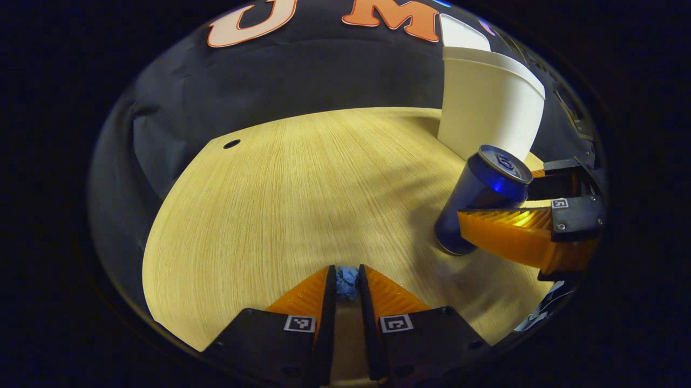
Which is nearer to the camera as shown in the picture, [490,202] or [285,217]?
[490,202]

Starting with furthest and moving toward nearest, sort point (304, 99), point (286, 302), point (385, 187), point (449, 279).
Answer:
point (304, 99) → point (385, 187) → point (449, 279) → point (286, 302)

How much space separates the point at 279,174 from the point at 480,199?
0.910 ft

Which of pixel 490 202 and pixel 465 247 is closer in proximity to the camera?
pixel 490 202

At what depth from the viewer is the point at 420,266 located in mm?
146

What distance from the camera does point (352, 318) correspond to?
108 mm

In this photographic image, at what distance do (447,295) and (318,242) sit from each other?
5.79 inches

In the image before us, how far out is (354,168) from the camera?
0.276 meters

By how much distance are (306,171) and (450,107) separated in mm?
336

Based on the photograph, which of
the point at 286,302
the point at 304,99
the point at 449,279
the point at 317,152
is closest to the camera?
the point at 286,302

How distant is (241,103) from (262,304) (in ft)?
2.103

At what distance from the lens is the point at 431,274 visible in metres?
0.138

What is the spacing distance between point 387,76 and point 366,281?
2.314 ft

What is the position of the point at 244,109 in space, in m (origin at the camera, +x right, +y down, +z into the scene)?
(-0.352, -0.350, 0.461)

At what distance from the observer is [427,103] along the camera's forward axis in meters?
0.564

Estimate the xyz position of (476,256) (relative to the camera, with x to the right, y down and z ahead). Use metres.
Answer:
(0.148, 0.076, 0.142)

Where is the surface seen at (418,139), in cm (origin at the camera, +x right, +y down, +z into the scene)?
(17.1, -15.3, 35.9)

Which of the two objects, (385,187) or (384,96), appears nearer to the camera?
(385,187)

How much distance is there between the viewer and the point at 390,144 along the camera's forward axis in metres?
0.340

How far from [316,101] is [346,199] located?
508mm

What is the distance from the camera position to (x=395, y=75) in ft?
1.554

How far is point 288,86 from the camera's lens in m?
0.446

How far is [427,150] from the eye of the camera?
1.055ft
